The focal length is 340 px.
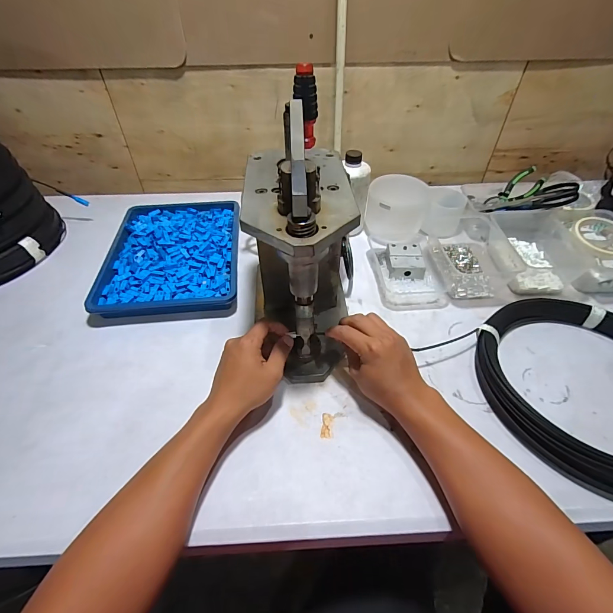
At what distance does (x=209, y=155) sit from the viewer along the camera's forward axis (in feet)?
2.95

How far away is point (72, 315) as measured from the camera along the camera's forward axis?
1.855 ft

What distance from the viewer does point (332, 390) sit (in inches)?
18.51

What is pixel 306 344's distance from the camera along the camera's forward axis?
18.20 inches

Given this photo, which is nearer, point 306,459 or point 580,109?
point 306,459

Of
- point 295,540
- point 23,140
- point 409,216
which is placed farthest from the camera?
point 23,140

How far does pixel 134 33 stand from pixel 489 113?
0.85 meters

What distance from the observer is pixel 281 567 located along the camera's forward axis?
0.87 m

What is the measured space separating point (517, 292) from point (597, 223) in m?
0.22

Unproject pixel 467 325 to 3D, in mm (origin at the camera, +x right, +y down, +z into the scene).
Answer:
(264, 31, 552)

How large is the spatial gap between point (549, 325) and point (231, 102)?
0.82 metres

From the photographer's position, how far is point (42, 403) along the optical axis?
1.515ft

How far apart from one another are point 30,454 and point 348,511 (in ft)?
1.26

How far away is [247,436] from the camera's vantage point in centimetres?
42.5

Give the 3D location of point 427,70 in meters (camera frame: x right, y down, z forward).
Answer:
(0.285, -0.556, 0.793)

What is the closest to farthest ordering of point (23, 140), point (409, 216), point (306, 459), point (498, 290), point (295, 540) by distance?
point (295, 540) → point (306, 459) → point (498, 290) → point (409, 216) → point (23, 140)

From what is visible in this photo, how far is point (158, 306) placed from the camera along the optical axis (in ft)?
1.88

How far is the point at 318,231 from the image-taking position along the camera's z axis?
1.166 ft

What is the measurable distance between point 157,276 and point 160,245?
8.0 cm

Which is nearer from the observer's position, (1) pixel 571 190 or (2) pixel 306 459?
(2) pixel 306 459

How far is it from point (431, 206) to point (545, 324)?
0.30 metres

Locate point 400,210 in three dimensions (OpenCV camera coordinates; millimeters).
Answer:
(194, -198, 691)

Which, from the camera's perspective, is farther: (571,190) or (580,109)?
(580,109)
